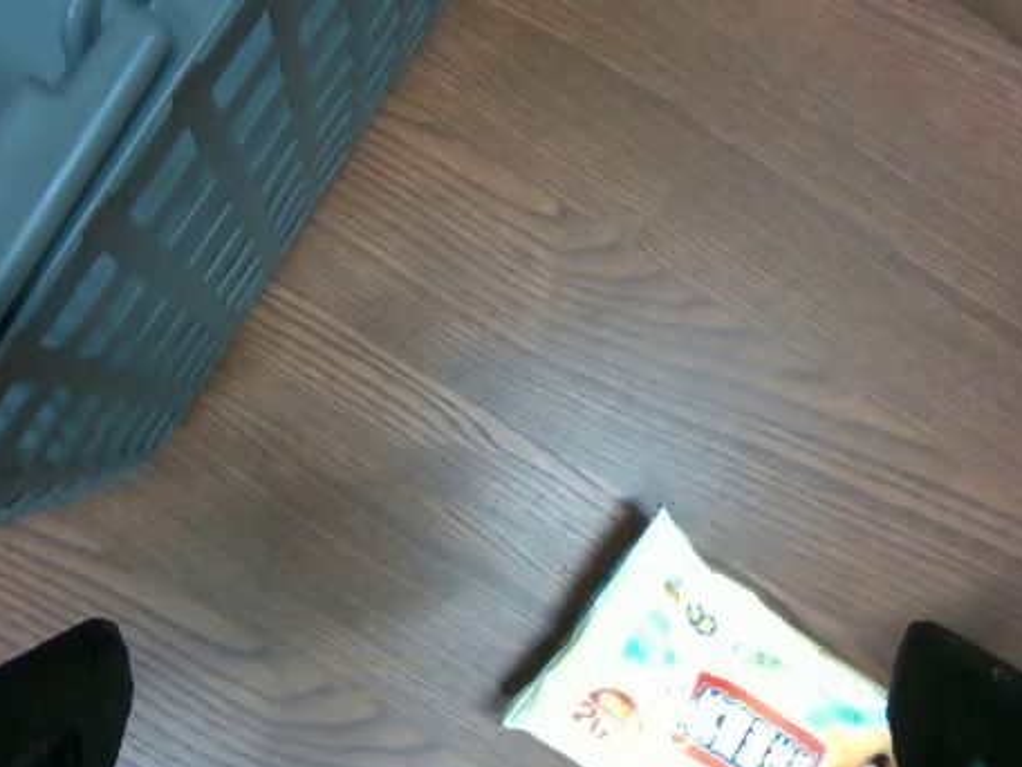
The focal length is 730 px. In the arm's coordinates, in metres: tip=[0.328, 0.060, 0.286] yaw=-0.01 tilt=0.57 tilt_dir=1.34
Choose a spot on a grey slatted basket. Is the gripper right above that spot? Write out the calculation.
Grey slatted basket: at (25, 272)
Spot straight below the gripper: (414, 526)
Gap right in the picture ≈ -0.082 m
Gap up in the picture ≈ 0.061 m
Picture right, in the arm's axes = (cos(yaw), sin(yaw)) = (cos(-0.01), sin(-0.01)) = (1.000, -0.010)
Picture up, in the arm's axes = (-sin(yaw), cos(yaw)) = (0.010, 1.000)
Move = gap right × picture right + gap up × picture up = -0.082 × (1.000, -0.010) + 0.061 × (0.010, 1.000) = (-0.081, 0.062) m
Target = tip + move = (0.328, 0.060) + (-0.081, 0.062) = (0.247, 0.122) m
Distance to move = √((-0.081)² + 0.062²) = 0.102 m
Lined up (within 0.02 m)? 0.102 ≥ 0.02, so no
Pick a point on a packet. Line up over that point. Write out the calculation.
Packet: at (691, 698)
Spot straight below the gripper: (414, 526)
Gap right in the picture ≈ 0.148 m
Gap up in the picture ≈ -0.091 m
Picture right, in the arm's axes = (cos(yaw), sin(yaw)) = (cos(-0.01), sin(-0.01)) = (1.000, -0.010)
Picture up, in the arm's axes = (-sin(yaw), cos(yaw)) = (0.010, 1.000)
Move = gap right × picture right + gap up × picture up = 0.148 × (1.000, -0.010) + (-0.091) × (0.010, 1.000) = (0.147, -0.092) m
Target = tip + move = (0.328, 0.060) + (0.147, -0.092) = (0.475, -0.032) m
Distance to move = √(0.147² + (-0.092)²) = 0.173 m
Already lined up (within 0.02 m)? 0.173 ≥ 0.02, so no
